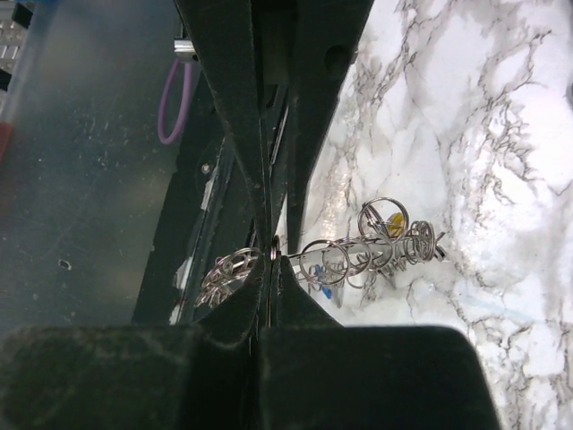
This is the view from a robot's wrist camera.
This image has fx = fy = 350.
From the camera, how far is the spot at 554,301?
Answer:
about 29.1 cm
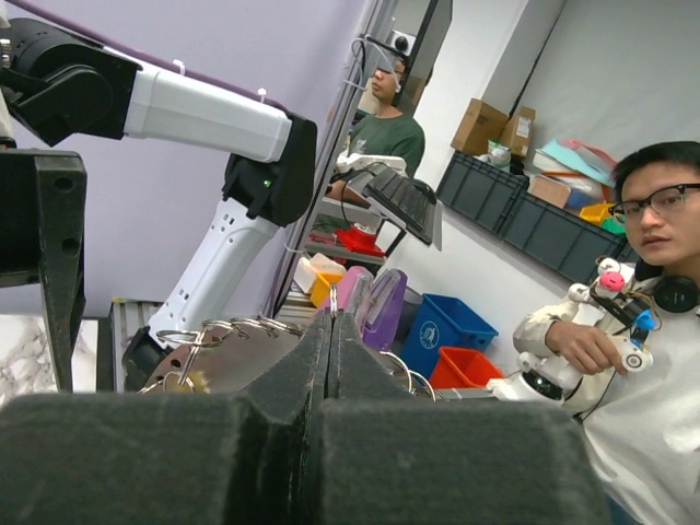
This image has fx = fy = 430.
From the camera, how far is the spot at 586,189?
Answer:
about 217.4 cm
